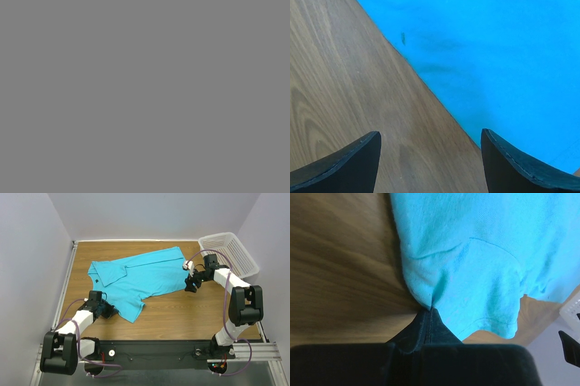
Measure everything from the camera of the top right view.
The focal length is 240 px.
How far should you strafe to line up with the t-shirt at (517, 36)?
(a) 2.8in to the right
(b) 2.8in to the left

(a)

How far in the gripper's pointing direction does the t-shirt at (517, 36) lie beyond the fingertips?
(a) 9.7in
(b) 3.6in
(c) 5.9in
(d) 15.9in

(b)

